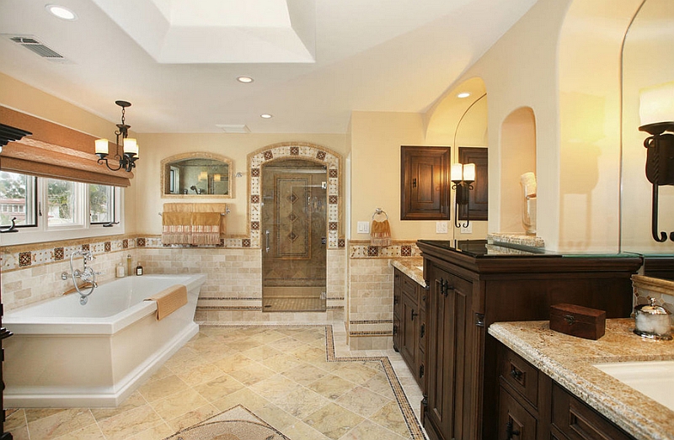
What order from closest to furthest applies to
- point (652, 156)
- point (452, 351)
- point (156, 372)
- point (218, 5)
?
1. point (652, 156)
2. point (452, 351)
3. point (218, 5)
4. point (156, 372)

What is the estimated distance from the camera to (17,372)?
95.6 inches

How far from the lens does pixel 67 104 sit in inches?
123

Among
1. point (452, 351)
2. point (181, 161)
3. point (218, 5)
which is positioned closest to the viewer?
point (452, 351)

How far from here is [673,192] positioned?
132 centimetres

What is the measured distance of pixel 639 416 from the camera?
0.76m

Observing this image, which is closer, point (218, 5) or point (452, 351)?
point (452, 351)

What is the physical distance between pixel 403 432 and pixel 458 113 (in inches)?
107

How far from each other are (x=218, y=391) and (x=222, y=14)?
2.76 m

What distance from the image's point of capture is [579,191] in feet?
4.97

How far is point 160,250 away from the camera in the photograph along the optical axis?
4.23m

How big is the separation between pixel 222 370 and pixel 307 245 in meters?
2.03

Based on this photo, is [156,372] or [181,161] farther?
[181,161]

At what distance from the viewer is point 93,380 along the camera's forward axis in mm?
2473

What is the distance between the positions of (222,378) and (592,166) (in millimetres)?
3042

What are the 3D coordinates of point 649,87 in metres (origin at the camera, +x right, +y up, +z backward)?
(1.27, 0.54, -1.33)

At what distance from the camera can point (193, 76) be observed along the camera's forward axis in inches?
97.2

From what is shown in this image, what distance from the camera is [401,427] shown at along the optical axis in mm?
2191

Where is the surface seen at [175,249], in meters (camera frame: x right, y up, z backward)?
(-2.08, -0.38, -4.21)

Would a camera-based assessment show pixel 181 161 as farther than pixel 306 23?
Yes

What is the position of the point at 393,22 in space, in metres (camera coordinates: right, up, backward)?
(0.31, 1.09, -1.80)

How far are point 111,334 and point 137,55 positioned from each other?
1986mm

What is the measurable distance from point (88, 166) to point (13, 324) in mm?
1563
